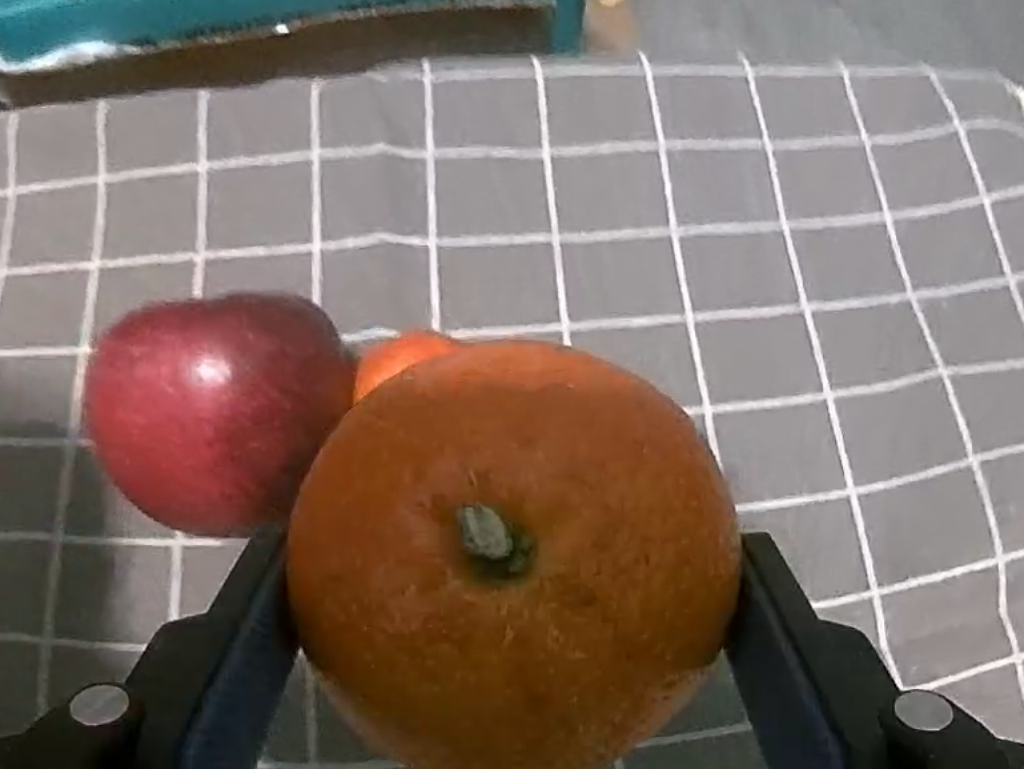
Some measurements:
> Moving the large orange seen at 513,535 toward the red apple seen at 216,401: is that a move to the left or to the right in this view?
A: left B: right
A
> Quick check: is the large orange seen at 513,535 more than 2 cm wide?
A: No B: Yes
B
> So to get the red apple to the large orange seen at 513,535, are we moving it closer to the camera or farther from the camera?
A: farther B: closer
B
